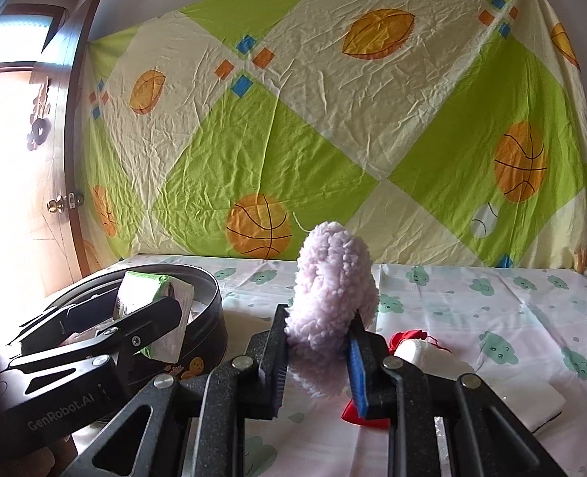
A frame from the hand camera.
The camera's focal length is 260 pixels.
| point (283,139) camera range | 46.2 centimeters. |
| nearer item, point (507,118) vs point (370,312) | Point (370,312). |
| camera distance point (248,114) minus point (421,428) | 42.3 centimeters. |
| straight-line distance point (507,118) to point (283,139) | 44.1 centimeters. |
| farthest of point (230,283) and point (122,274) | Point (230,283). |
| point (370,312) → point (230,283) length | 39.6 centimeters. |
| 3D dist point (248,114) to point (122,274) | 37.0 centimeters. |
